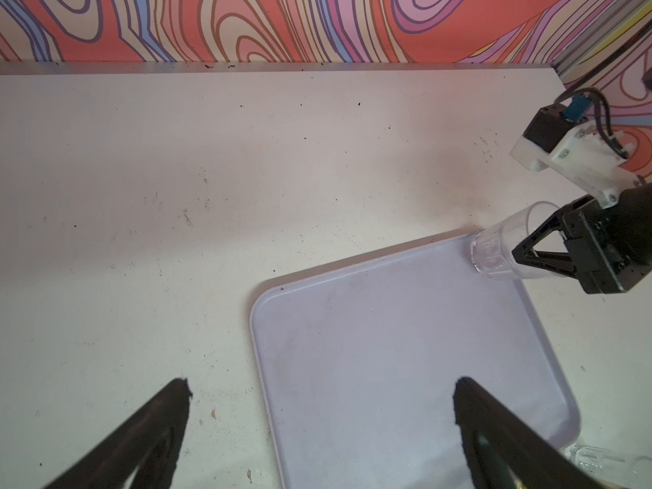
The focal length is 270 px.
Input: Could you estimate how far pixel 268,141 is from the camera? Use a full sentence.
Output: Seen from the camera, pixel 268,141 lies at a depth of 37.6 cm.
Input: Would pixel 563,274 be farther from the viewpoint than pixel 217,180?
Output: Nope.
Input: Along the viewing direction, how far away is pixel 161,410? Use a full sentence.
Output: The depth of pixel 161,410 is 8.1 cm.
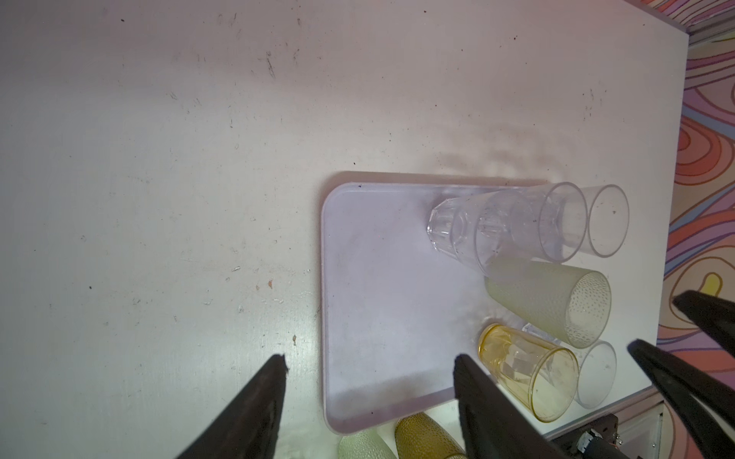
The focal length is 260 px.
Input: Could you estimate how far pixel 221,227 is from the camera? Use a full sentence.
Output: Seen from the camera, pixel 221,227 lies at a depth of 24.0 cm.
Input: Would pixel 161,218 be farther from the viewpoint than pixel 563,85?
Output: Nope.
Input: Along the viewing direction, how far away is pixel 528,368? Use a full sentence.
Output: The depth of pixel 528,368 is 29.0 cm.
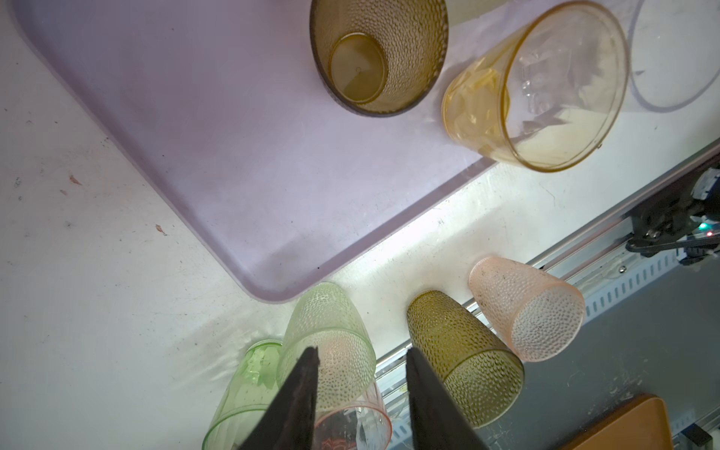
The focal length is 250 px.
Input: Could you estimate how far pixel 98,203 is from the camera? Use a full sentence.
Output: Seen from the camera, pixel 98,203 lies at a depth of 19.5 cm.
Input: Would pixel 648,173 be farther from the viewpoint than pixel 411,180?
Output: Yep.
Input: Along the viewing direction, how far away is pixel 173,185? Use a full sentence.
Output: The depth of pixel 173,185 is 19.8 cm.
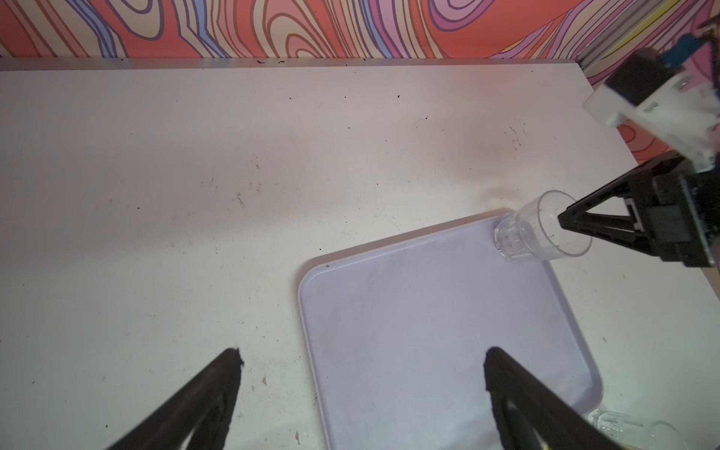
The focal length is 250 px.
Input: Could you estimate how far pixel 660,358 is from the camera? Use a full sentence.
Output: Seen from the camera, pixel 660,358 lies at a depth of 40.3 cm.
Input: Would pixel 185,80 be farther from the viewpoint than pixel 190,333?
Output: Yep.
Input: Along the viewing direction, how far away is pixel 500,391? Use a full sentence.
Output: The depth of pixel 500,391 is 8.4 cm.
